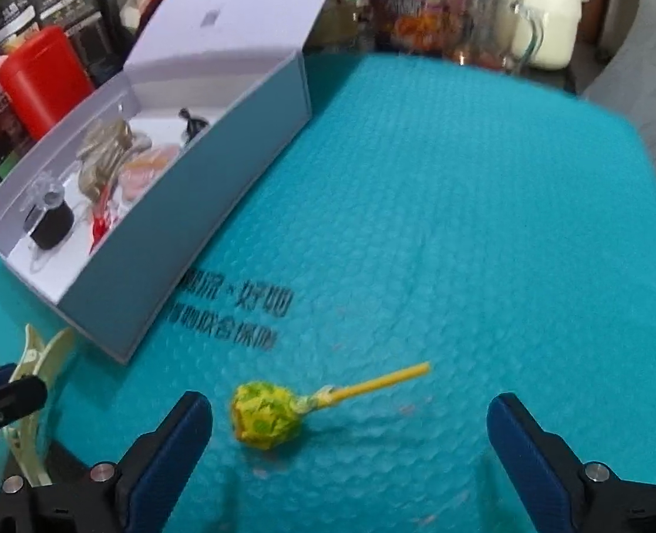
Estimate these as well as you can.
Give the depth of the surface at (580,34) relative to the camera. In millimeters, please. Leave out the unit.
2372

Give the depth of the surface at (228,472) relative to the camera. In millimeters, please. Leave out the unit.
128

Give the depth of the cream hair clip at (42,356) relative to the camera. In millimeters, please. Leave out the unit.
148

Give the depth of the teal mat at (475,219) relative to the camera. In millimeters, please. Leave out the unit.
185

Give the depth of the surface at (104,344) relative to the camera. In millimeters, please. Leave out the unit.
148

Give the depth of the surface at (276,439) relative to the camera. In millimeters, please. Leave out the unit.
124

